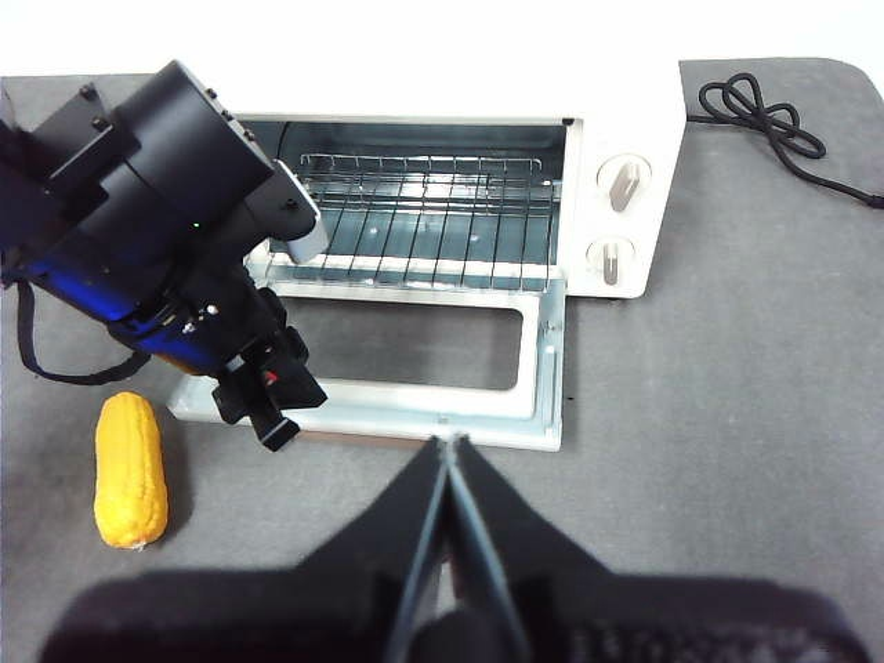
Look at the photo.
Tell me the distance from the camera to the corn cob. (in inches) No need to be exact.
17 inches
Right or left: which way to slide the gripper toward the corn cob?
left
